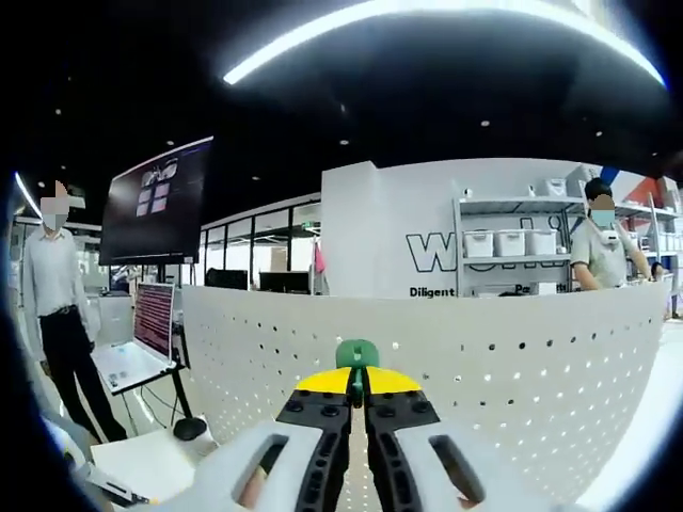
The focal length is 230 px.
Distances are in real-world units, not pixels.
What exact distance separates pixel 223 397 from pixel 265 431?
33.7cm

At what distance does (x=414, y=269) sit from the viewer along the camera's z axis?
2.621m

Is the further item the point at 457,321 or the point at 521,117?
the point at 521,117

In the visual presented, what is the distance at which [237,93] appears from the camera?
5.031 ft

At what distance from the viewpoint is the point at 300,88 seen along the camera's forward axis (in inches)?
64.37

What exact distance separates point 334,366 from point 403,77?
87.70 inches

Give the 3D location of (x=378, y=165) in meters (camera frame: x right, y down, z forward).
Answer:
(0.326, -1.325, 2.900)

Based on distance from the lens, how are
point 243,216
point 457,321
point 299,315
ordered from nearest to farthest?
1. point 457,321
2. point 299,315
3. point 243,216

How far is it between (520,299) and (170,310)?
30.21 inches

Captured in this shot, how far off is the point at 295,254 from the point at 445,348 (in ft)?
12.841

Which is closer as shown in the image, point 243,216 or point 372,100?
point 372,100

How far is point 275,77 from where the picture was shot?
1.455 meters

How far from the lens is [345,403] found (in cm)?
7.2

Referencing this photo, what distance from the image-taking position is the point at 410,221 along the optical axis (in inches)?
105.08

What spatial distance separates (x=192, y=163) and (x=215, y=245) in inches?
210.83

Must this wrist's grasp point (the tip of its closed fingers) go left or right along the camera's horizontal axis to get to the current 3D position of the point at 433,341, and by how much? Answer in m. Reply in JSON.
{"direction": "right", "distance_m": 0.050}

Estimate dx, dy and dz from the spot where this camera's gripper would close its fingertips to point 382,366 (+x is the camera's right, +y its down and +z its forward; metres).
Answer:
(0.012, 0.032, 0.047)

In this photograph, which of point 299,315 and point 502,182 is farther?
point 502,182

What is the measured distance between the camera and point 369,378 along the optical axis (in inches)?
3.82

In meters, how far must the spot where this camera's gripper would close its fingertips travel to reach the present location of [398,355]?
0.053

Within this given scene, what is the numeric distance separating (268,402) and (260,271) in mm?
4090

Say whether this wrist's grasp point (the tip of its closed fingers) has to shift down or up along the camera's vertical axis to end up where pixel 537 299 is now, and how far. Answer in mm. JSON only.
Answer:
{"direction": "up", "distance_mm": 27}

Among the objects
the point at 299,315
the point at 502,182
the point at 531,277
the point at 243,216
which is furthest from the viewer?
the point at 243,216

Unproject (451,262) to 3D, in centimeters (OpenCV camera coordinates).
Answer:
(112.6, 0.9, 244.8)

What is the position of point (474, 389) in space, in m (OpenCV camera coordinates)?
(0.096, 0.103, 0.142)

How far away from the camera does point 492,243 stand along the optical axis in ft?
5.828

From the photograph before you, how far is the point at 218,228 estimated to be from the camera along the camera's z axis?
4.800 metres
